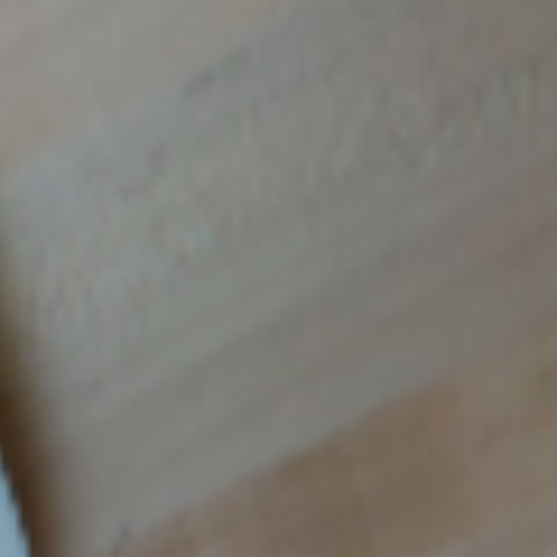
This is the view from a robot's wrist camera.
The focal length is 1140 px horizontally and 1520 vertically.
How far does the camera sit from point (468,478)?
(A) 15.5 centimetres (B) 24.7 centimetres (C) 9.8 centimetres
B
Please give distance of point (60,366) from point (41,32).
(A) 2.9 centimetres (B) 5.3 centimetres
B
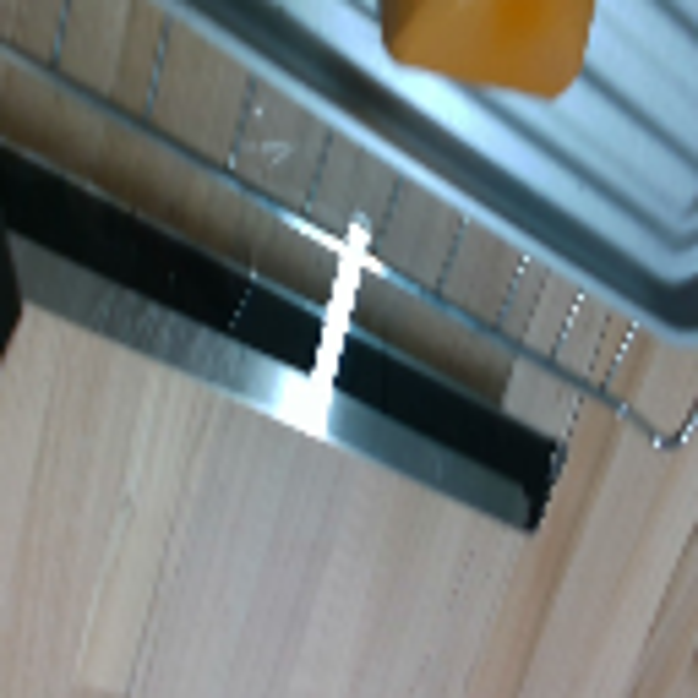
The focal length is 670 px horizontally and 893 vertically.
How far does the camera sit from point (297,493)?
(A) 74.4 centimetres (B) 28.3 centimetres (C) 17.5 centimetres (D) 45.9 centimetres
B
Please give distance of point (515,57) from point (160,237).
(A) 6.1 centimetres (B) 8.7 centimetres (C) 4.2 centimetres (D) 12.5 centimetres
D
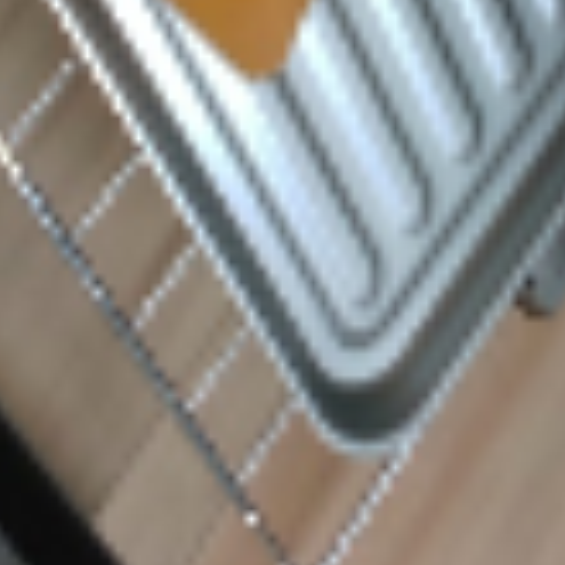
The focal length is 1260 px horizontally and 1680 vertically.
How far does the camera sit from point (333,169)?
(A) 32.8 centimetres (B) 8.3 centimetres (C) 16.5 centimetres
A
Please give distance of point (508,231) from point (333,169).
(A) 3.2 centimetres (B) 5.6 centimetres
B
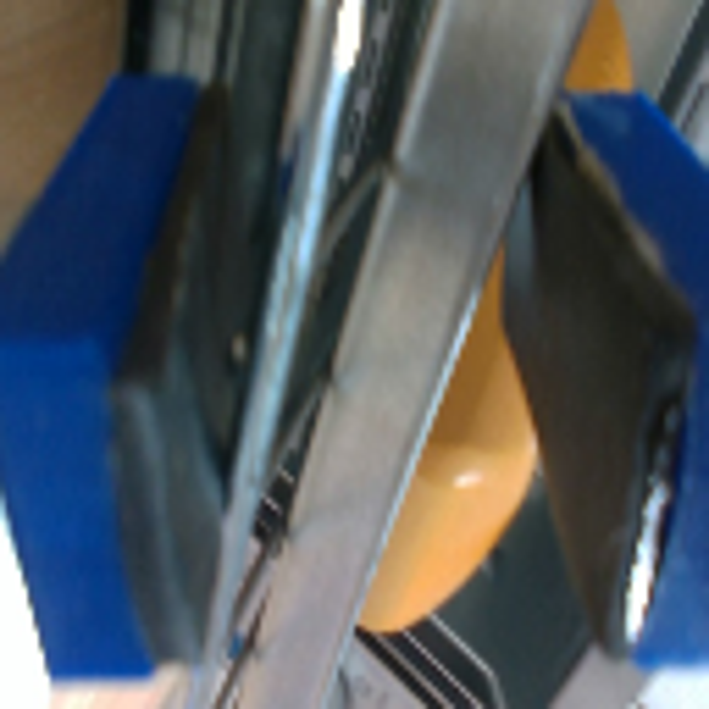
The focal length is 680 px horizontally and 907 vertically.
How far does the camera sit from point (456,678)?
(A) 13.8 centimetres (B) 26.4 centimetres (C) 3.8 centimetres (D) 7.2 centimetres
B
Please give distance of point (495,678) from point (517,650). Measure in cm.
1.2 centimetres
